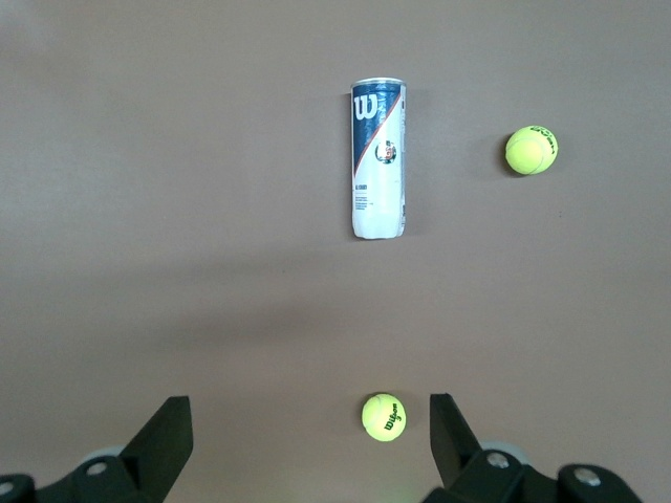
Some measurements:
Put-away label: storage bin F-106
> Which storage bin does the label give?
Bin F-106
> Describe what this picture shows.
Two yellow-green tennis balls and a blue and white Wilson can sit on a plain greyish surface, with two black gripper fingers at the bottom edge.
> Work out how far pixel (385, 87) is from the camera's viewpoint. [cm] Answer in JSON.
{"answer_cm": 52.2}
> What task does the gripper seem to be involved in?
It seems to be about to pick up one of the items on the flat surface.
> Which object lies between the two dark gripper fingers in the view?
A yellow-green ball lies between the two gripper fingers.
